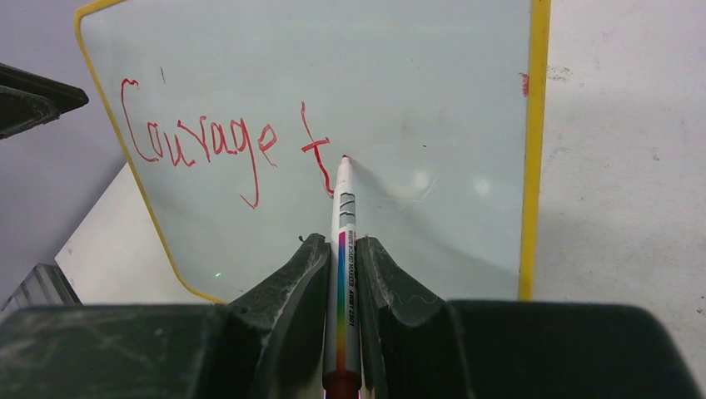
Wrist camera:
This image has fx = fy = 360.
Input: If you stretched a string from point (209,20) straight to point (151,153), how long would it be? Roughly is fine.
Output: Roughly 6 inches.
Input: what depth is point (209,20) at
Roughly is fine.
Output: Roughly 9 inches.
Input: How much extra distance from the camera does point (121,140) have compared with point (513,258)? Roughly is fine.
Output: Roughly 6 inches.
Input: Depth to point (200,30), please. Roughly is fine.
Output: Roughly 9 inches.
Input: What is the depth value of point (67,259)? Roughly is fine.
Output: Roughly 23 inches.
